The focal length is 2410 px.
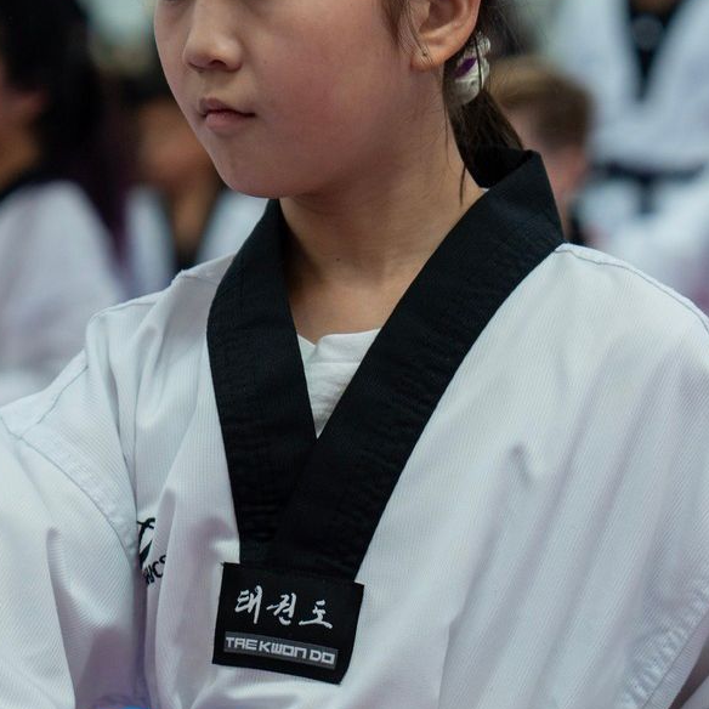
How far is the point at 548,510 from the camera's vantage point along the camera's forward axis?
177cm

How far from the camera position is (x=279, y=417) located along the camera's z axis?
180cm

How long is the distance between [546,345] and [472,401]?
0.24 ft

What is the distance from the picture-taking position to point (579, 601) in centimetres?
177

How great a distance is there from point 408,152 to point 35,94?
6.68ft

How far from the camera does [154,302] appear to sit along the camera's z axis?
1960mm

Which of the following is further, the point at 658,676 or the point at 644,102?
the point at 644,102

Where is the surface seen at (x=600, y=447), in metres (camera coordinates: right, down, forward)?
(0.18, 0.07, 1.78)

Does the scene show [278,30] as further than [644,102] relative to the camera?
No

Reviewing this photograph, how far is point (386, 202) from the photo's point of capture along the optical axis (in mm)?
1898

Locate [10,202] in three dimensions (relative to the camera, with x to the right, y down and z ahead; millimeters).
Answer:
(-540, -240, 3768)

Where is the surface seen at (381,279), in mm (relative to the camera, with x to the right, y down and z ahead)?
(21, -58, 1899)

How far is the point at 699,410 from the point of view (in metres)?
1.81

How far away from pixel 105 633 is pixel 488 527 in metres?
0.32

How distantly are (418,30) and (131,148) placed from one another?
2.28m

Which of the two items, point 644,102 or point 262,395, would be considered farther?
point 644,102

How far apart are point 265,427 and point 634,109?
20.7ft

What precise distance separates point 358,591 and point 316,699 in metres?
0.08

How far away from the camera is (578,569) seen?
1.77m

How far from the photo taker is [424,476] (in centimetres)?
177

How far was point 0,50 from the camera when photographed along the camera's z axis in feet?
12.4
